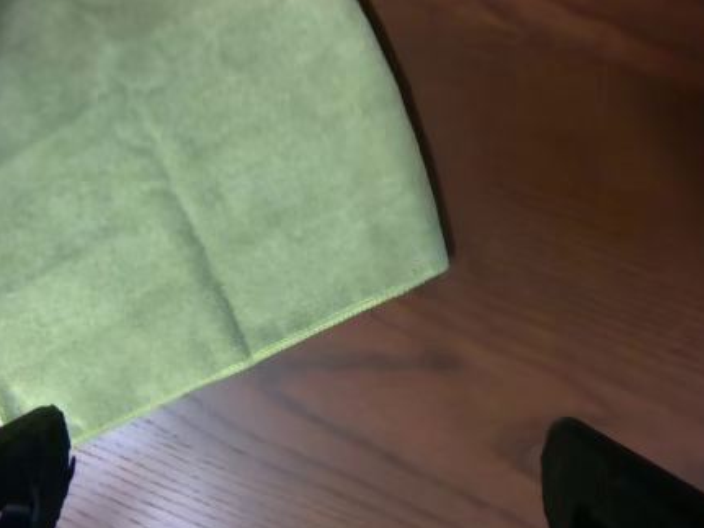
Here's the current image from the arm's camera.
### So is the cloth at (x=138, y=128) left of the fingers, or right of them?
From what I can see, left.

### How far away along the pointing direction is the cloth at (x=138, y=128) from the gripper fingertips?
0.232 metres more.

